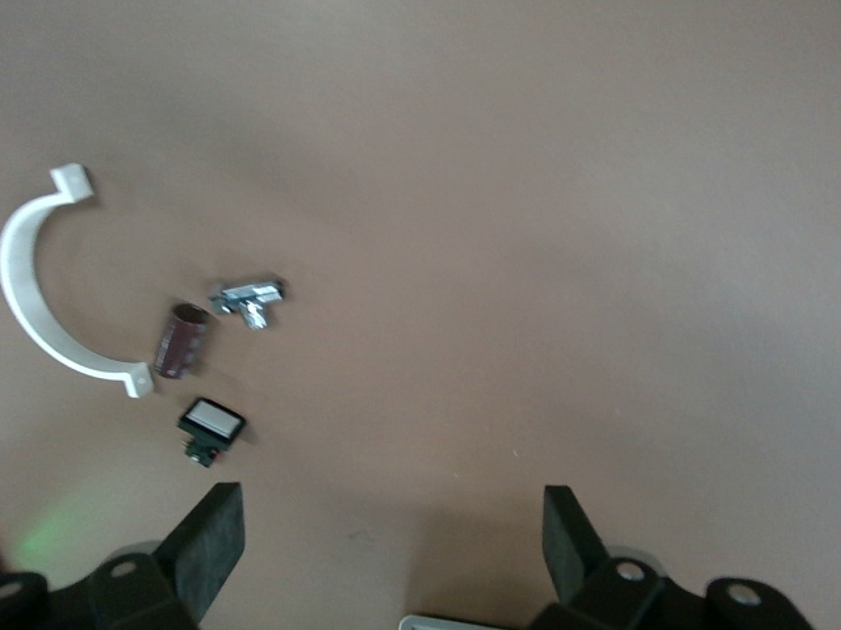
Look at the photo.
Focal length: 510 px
<question>If you scanned the image starting at its left edge, which would you reach last, the white curved clip at 33,309 or the brown cylinder at 184,340?</question>
<answer>the brown cylinder</answer>
<question>If this photo were flipped left to right, which half would the white curved clip at 33,309 appear in, left or right?</question>
<answer>right</answer>
